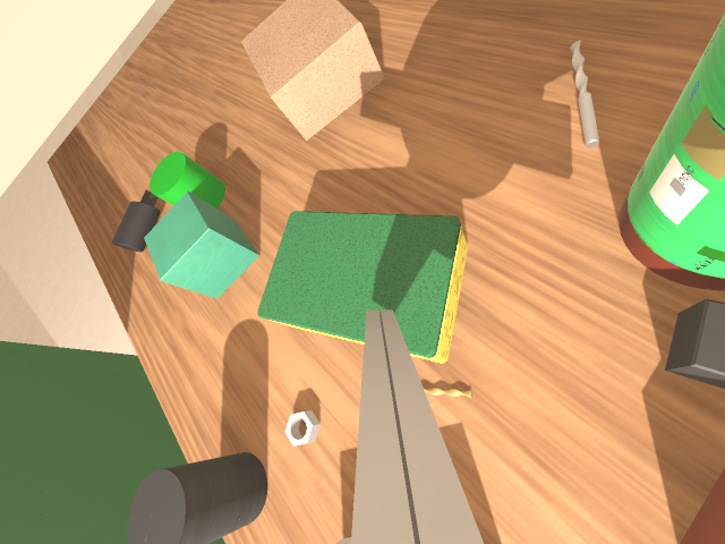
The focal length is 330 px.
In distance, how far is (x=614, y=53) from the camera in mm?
184

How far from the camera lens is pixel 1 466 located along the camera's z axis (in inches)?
17.52

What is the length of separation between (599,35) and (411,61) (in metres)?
0.12

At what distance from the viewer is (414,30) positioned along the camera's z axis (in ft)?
0.85

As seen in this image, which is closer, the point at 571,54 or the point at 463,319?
the point at 463,319

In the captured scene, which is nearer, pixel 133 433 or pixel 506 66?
pixel 506 66

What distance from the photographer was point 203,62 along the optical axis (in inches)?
15.54

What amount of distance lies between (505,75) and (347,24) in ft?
0.36

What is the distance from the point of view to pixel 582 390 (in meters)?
0.14

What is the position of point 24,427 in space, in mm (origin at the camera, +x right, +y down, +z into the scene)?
(-525, 242, 505)

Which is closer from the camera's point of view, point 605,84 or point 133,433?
point 605,84

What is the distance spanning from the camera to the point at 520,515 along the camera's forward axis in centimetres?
13.5

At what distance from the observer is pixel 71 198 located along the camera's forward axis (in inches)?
16.66

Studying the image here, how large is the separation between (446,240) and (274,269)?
100mm

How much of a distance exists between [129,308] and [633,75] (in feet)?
1.32

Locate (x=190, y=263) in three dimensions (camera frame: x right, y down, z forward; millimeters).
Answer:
(-114, -6, 216)

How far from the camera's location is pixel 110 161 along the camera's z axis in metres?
0.41
